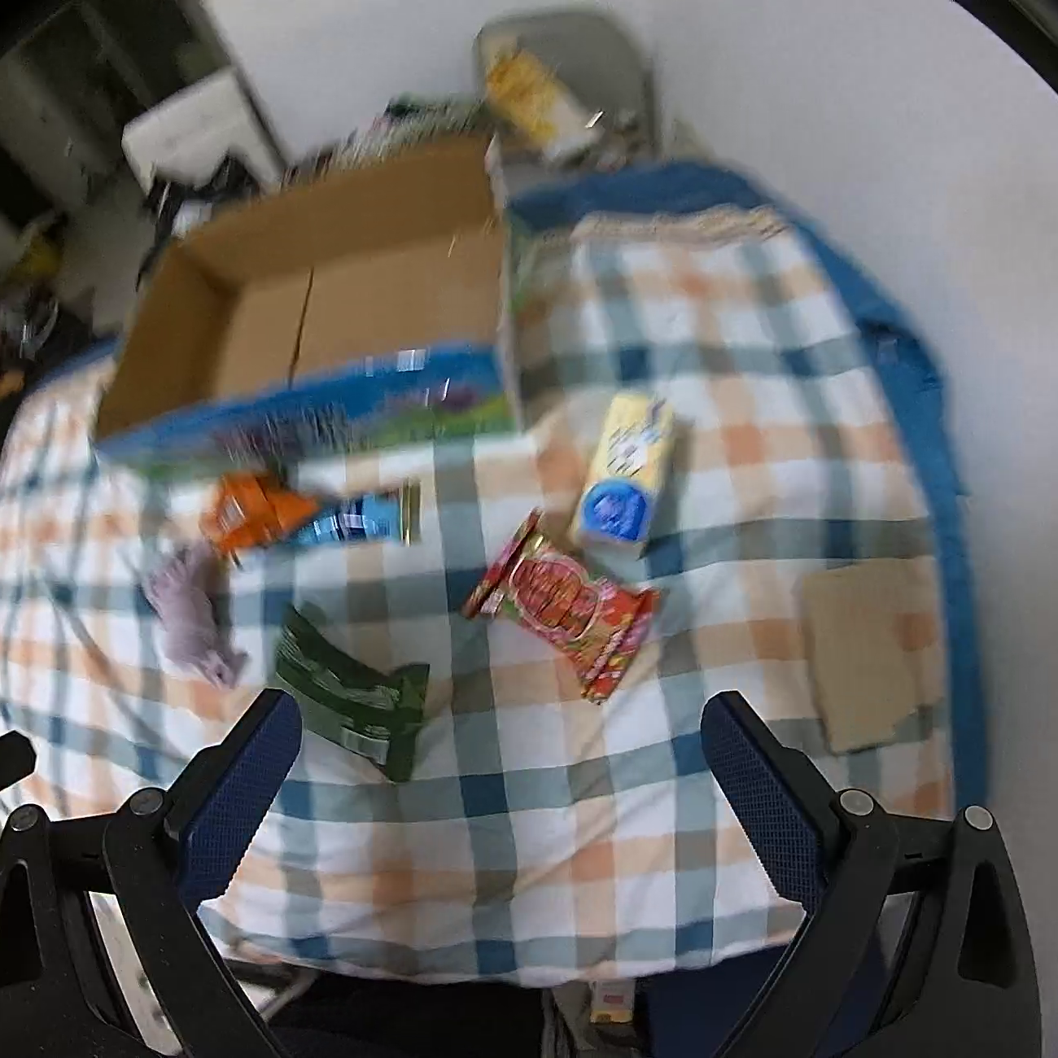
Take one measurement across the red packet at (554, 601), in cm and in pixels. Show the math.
Actual size ≈ 12.0 cm
Edge pixels: (494, 562), (637, 655)
Size in pixels = √((637 - 494)² + (655 - 562)²) = 171 px
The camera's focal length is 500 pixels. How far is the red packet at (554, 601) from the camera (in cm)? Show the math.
Depth = focal length × actual size / size in pixels = 500 × 12.0 / 171 = 35.1 cm
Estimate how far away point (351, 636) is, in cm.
37.1
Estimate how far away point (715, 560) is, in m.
0.355
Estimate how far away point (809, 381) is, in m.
0.359
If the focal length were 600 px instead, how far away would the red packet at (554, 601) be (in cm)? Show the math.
Depth = focal length × actual size / size in pixels = 600 × 12.0 / 171 = 42.1 cm
